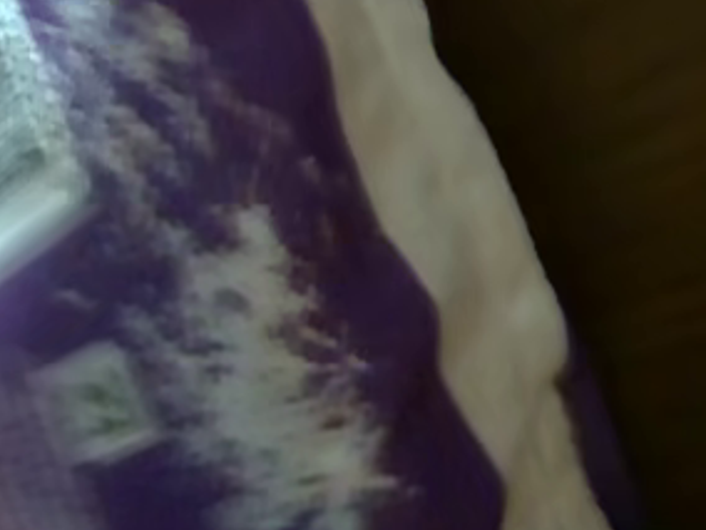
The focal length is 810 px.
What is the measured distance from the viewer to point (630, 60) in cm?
9.1

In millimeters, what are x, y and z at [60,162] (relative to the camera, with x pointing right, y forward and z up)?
(-25, 67, 9)

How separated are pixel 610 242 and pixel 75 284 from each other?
0.059 metres

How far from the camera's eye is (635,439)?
3.80 inches

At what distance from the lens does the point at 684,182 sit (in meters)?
0.090

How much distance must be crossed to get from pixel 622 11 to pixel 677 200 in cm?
2.1

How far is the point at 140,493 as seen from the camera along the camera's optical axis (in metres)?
0.065

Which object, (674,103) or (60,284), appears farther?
(674,103)

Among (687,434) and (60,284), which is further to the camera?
(687,434)

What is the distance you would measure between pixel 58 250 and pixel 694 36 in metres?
0.066

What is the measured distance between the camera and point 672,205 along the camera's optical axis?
0.091 m

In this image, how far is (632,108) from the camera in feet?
0.301

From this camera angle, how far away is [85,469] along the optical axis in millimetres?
65

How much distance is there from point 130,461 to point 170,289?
0.015 meters

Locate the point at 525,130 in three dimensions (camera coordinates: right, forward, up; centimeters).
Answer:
(2.0, 9.8, 1.5)

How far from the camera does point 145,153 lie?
6.8 centimetres

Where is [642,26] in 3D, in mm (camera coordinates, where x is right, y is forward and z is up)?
(30, 90, 25)

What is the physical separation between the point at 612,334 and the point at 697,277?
1.1cm

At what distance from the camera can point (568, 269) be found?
98mm
